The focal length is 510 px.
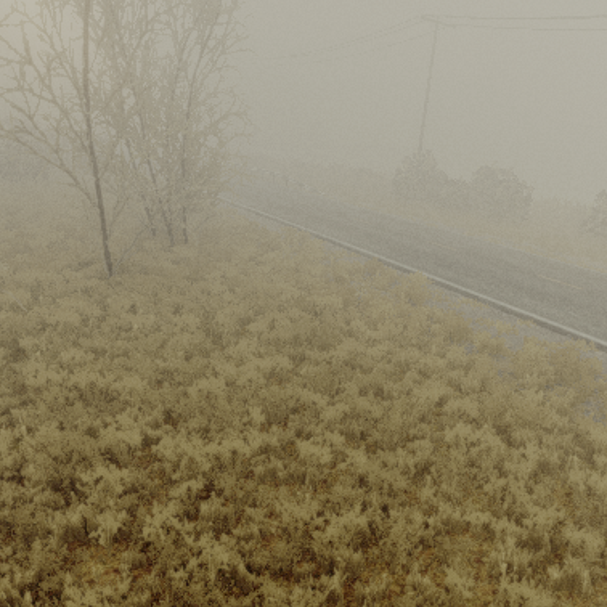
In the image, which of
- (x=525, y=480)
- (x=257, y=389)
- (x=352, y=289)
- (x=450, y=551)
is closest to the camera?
(x=450, y=551)

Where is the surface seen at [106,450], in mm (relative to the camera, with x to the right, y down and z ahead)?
(-2498, 1930, 7162)

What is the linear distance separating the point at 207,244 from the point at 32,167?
1954cm

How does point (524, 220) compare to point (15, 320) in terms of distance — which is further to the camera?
point (524, 220)

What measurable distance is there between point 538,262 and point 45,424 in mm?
17581

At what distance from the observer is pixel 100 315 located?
1300 centimetres

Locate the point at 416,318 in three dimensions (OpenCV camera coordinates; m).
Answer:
(2.84, 0.38, 12.35)

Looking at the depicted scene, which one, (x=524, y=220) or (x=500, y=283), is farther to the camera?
(x=524, y=220)

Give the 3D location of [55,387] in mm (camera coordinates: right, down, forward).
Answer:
(-3762, 1324, 8663)

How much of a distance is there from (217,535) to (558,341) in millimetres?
9535

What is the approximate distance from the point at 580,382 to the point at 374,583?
6.02 m

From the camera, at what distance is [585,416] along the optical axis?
8.73 metres

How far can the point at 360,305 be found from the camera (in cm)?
1442

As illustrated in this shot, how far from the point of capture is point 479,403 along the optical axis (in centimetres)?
927

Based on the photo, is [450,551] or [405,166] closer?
[450,551]

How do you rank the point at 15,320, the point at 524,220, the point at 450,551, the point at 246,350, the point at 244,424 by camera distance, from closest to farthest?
1. the point at 450,551
2. the point at 244,424
3. the point at 246,350
4. the point at 15,320
5. the point at 524,220

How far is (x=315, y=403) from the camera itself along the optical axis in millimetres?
9134

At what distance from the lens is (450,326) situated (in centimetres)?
1158

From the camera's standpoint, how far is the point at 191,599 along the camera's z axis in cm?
500

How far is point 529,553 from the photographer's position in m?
5.87

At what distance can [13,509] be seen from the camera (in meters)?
6.22

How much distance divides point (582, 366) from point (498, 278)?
737 centimetres

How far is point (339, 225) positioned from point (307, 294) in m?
11.1
